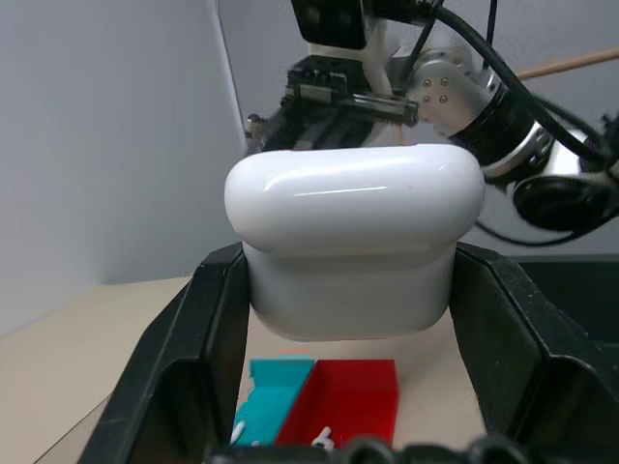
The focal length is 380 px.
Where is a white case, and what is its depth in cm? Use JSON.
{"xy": [349, 232], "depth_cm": 7.2}
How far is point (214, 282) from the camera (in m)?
0.08
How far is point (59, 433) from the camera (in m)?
0.36
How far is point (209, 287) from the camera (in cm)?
7.4
